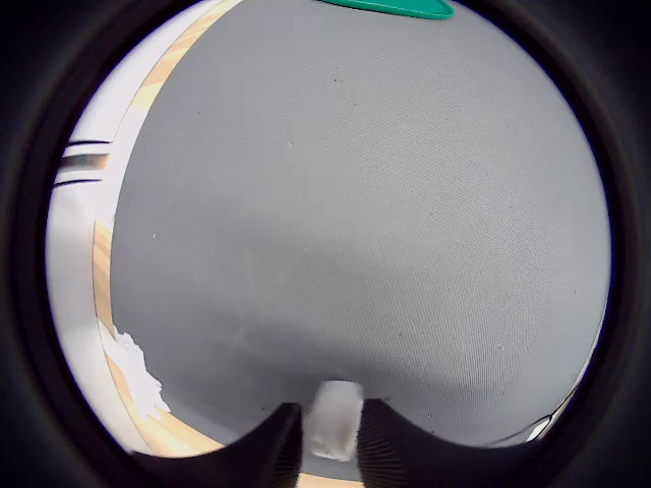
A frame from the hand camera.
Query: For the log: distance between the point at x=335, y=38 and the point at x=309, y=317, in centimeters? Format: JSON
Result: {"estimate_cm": 10.3}
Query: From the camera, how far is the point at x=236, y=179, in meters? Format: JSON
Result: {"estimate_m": 0.085}
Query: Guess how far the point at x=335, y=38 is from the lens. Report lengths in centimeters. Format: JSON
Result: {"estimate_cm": 7.4}
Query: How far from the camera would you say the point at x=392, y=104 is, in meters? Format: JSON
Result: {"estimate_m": 0.077}
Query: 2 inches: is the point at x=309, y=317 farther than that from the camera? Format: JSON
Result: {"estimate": true}
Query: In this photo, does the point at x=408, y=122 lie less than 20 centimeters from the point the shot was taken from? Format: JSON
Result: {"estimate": true}
